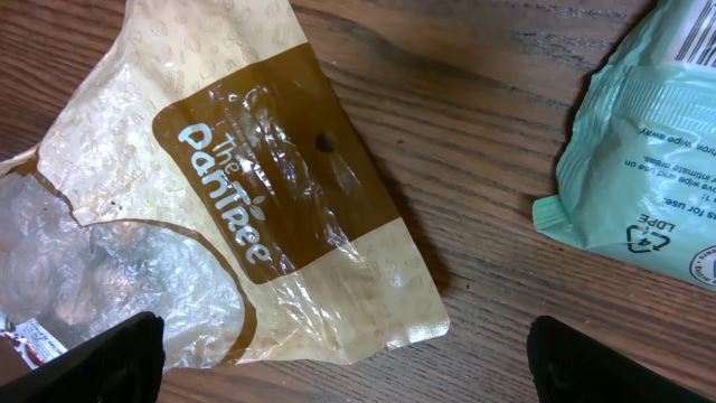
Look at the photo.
<question>Does sliding the teal packet @ (630, 212) across to the snack bag @ (199, 212) bring it closer to the camera or take it farther from the camera?</question>
<answer>farther</answer>
<question>To line up with the teal packet @ (630, 212), should the gripper head left or head right?</question>
<answer>right</answer>
<question>Considering only horizontal position, should the snack bag @ (199, 212) be moved right or left to be centred in the frame?</question>
<answer>right</answer>
